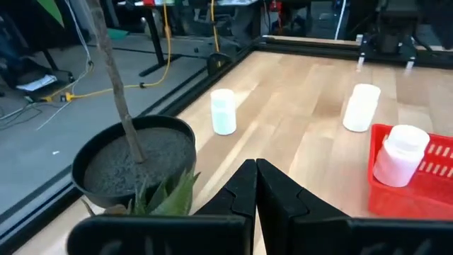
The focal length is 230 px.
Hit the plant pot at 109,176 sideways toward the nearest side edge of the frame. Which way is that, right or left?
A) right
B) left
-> B)
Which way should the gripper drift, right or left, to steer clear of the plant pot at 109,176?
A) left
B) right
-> B)
